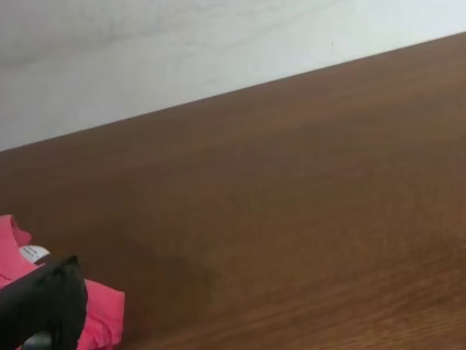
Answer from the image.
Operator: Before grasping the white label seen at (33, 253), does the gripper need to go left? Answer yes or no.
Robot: Yes
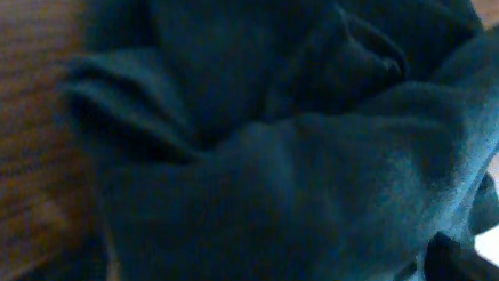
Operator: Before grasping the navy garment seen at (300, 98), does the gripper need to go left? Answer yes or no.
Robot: No
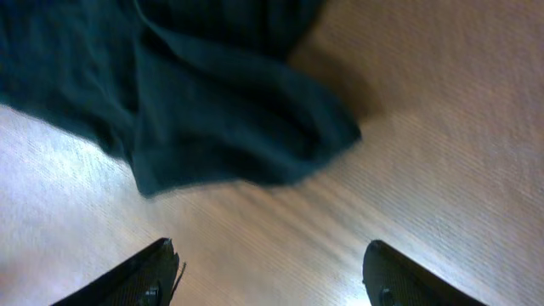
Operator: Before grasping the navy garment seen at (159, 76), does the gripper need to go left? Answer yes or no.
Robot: Yes
